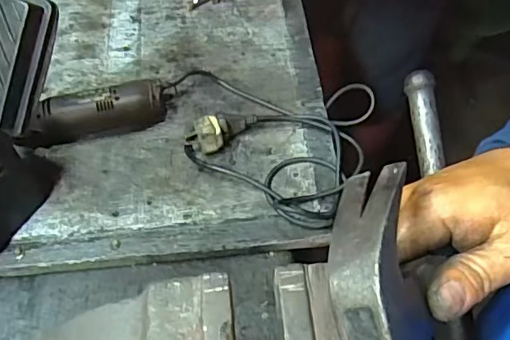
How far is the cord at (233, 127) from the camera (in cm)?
62.7
